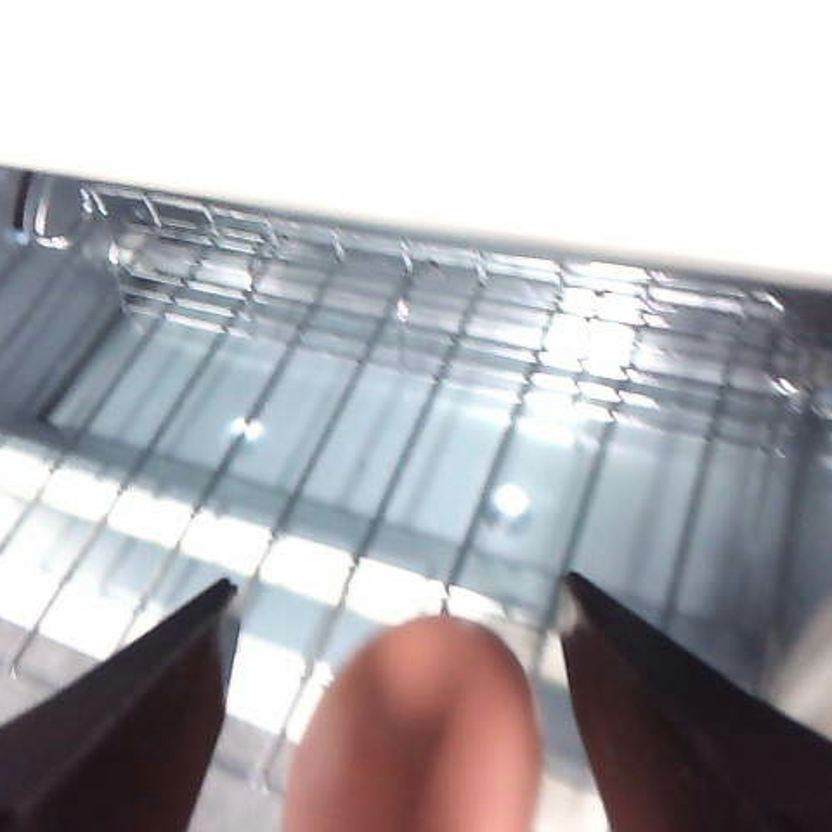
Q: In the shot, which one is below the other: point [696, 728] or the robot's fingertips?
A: point [696, 728]
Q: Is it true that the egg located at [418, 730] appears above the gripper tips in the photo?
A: no
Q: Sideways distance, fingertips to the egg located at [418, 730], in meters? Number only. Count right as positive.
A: 0.002
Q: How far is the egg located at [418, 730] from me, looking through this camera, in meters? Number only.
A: 0.120
